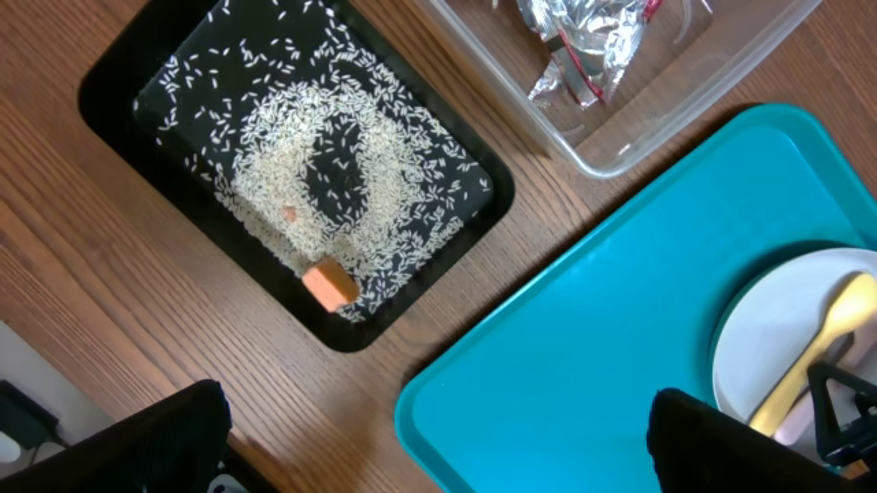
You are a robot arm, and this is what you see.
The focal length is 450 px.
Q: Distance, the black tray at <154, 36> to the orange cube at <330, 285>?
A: 21.4 cm.
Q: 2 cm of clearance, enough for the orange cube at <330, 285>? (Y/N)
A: N.
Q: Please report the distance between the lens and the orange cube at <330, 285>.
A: 32.3 cm.
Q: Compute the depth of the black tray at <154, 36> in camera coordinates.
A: 30.9 cm.
